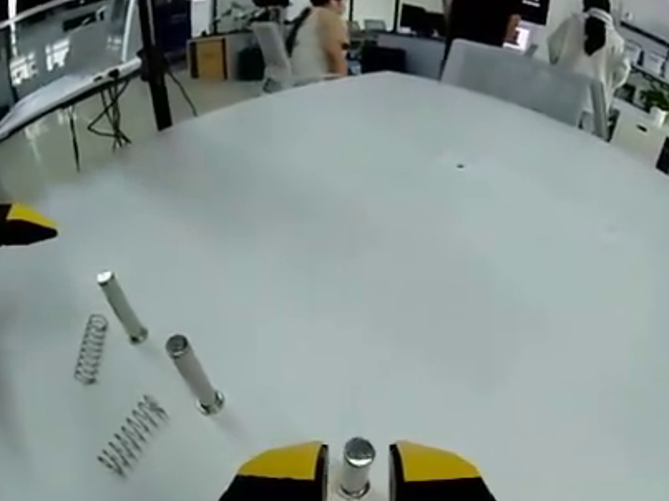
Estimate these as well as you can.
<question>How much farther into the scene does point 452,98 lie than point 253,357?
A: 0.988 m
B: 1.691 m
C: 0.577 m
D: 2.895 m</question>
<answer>C: 0.577 m</answer>
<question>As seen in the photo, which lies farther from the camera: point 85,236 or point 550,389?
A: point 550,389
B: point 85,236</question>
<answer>B: point 85,236</answer>
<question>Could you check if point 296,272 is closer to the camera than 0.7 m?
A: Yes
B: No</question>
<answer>A: Yes</answer>
